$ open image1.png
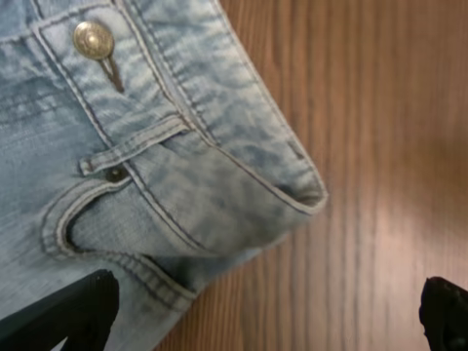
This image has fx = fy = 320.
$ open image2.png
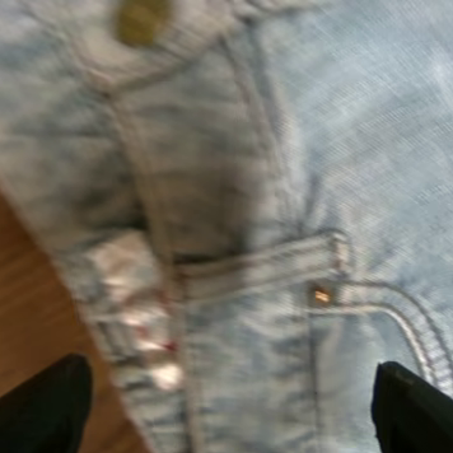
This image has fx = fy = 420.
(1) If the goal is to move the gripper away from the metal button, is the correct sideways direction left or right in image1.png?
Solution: right
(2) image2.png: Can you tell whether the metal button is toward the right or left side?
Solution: left
